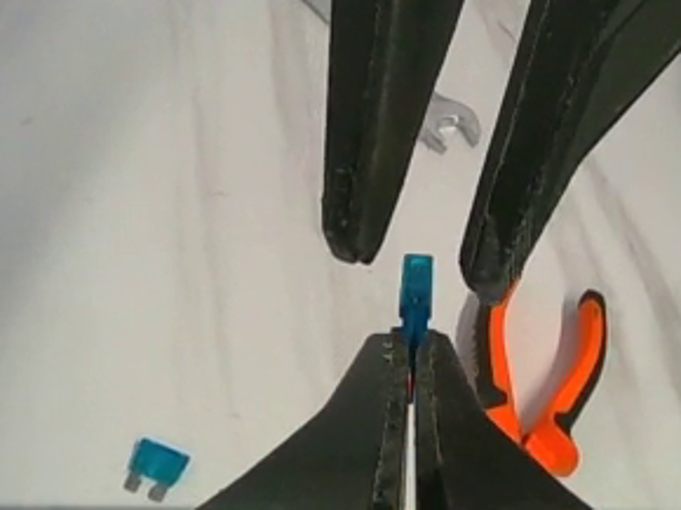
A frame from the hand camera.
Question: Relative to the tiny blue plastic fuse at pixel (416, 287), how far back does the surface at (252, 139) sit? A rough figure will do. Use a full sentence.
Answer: In this image, the surface at (252, 139) is behind the tiny blue plastic fuse at pixel (416, 287) by roughly 11 inches.

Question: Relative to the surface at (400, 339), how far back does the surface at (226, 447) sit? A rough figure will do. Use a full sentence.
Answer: In this image, the surface at (226, 447) is behind the surface at (400, 339) by roughly 8 inches.

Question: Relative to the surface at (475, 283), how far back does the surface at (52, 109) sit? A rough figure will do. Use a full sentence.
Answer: In this image, the surface at (52, 109) is behind the surface at (475, 283) by roughly 11 inches.

